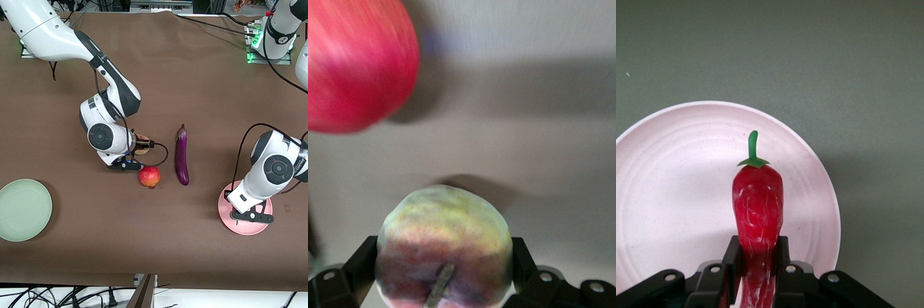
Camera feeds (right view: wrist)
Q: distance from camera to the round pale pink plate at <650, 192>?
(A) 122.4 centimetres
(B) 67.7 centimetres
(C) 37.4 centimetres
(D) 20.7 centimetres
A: (D)
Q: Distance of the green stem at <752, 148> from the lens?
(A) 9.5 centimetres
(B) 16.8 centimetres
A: (B)
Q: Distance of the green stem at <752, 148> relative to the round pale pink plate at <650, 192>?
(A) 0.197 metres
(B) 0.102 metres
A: (B)
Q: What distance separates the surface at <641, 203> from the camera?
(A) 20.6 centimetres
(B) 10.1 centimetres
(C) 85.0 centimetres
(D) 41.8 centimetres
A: (A)
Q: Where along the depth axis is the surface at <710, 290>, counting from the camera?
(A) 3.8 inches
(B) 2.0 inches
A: (A)
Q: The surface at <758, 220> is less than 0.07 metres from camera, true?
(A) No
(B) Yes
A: (A)
